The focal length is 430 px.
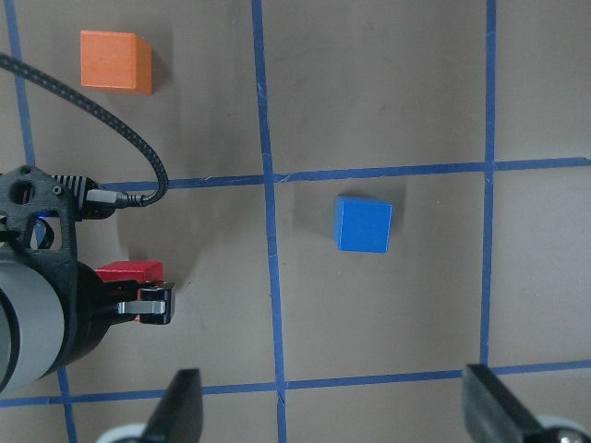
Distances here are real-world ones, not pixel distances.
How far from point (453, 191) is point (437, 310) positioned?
136 millimetres

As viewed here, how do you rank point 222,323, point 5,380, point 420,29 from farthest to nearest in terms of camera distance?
1. point 222,323
2. point 420,29
3. point 5,380

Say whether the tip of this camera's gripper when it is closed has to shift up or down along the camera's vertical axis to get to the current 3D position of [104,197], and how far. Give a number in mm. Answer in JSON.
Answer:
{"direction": "up", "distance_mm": 75}

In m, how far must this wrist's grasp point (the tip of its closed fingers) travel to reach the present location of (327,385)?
0.36

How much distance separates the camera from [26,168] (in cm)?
26.6

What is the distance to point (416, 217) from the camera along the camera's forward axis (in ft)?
1.54

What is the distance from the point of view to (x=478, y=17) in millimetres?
436

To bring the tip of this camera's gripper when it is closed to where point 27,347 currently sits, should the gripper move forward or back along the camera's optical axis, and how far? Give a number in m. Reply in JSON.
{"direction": "forward", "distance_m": 0.067}

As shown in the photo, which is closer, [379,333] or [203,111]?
[203,111]

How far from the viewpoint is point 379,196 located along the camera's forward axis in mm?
464

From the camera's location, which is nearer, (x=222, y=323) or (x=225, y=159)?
(x=225, y=159)

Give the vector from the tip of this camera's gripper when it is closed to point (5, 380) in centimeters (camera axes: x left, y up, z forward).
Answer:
(15.9, -2.3, 5.5)

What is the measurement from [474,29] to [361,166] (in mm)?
178

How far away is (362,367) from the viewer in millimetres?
497

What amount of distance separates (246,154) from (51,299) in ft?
0.81

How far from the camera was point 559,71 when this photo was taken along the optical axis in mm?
447

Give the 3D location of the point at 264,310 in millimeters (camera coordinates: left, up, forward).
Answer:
(37, -100, 481)

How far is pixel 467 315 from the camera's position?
0.49 meters

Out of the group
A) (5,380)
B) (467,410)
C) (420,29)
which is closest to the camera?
(467,410)

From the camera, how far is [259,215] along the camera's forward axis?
0.46m

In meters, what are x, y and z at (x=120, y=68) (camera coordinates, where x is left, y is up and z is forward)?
(0.160, 0.138, 0.387)

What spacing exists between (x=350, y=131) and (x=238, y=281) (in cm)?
20.2

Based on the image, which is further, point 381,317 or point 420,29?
point 381,317

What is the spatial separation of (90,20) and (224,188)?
21.1 centimetres

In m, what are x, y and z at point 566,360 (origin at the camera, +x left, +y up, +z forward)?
(-0.317, -0.164, 0.504)

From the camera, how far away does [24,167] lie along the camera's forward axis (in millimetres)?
266

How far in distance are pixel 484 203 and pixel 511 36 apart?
17.4cm
